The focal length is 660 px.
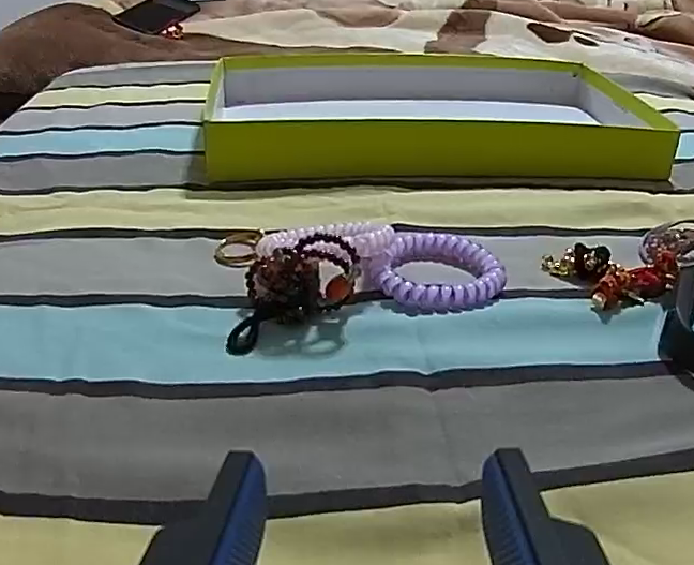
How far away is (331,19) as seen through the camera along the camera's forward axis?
97.3 cm

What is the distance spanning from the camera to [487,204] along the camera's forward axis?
1.052ft

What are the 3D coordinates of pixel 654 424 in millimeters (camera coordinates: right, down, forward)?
(98, 45, 191)

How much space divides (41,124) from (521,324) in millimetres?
358

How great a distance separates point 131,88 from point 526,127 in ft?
1.043

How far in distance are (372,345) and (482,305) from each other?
1.96 inches

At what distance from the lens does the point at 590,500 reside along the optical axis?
16.5 cm

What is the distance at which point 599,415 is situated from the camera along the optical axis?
0.196 metres

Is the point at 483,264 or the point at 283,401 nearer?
the point at 283,401

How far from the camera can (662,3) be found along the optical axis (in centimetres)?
128.9

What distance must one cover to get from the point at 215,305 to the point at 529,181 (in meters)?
0.194

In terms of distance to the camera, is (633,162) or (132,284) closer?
(132,284)

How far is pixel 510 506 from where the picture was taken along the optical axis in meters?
0.099

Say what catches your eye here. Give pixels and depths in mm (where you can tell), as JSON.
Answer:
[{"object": "lilac coil bracelet", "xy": [441, 272]}, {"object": "striped cloth", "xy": [59, 399], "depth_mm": 197}, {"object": "pale pink coil", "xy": [374, 239], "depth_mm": 260}, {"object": "shallow lime-green box", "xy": [434, 149], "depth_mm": 341}]

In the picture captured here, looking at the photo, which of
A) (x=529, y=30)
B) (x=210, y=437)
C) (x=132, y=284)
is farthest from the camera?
(x=529, y=30)

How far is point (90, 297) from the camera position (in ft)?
0.812

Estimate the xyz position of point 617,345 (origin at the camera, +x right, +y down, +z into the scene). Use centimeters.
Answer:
(10.0, 2.3, 22.8)

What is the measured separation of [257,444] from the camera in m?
0.184
